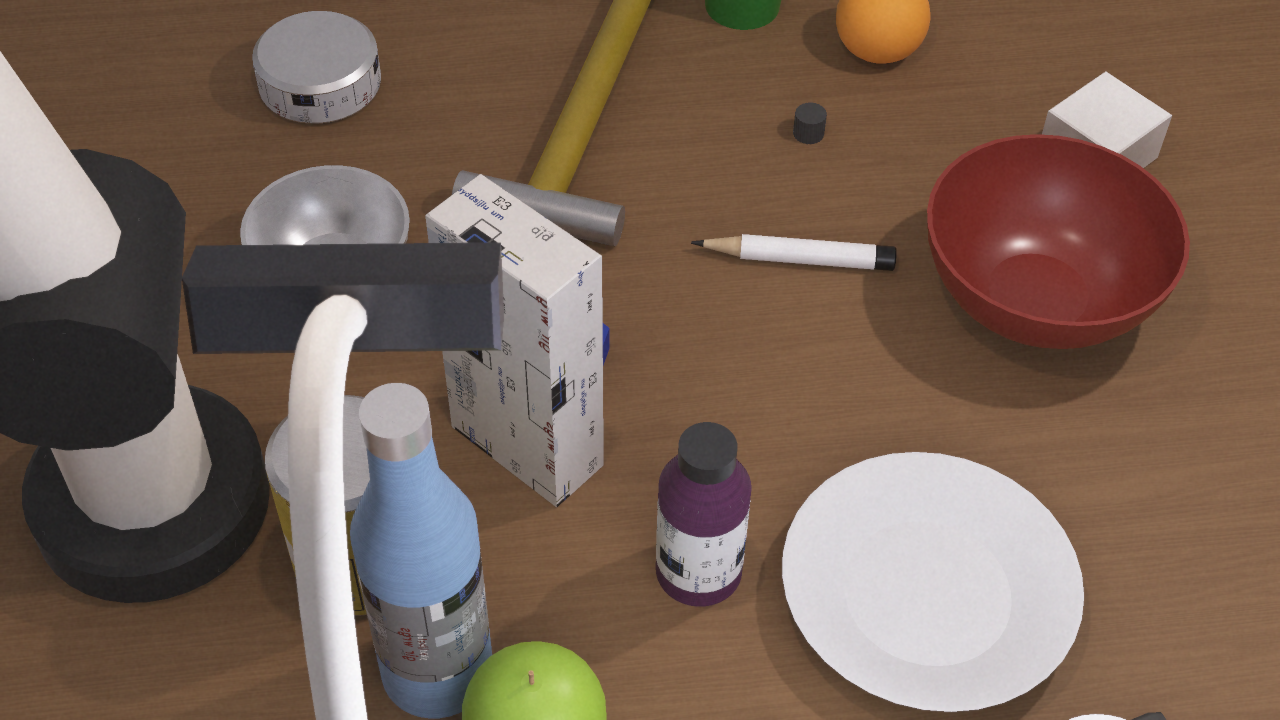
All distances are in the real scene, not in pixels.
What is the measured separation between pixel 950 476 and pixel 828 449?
0.075 meters

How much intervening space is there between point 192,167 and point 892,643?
1.860 feet

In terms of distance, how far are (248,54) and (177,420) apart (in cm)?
41.4

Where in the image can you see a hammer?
(578, 135)

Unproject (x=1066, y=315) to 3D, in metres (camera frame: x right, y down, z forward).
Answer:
(0.267, -0.028, 1.072)

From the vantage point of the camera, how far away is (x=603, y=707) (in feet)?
2.812

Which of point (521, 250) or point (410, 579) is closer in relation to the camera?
point (410, 579)

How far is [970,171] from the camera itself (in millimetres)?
1085

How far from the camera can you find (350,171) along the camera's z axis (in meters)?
1.092

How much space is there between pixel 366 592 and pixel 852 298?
0.403m

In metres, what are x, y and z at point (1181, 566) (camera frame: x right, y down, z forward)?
(0.305, 0.116, 0.964)

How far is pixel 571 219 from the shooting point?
109.5 centimetres

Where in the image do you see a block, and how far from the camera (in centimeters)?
(1111, 119), 112.9 centimeters

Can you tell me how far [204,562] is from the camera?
0.931 metres

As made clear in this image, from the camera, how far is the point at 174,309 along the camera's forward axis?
82.8 centimetres

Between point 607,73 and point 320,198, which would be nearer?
point 320,198

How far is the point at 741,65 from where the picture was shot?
121.9 centimetres

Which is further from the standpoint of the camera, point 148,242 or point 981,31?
point 981,31

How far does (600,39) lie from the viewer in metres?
1.198
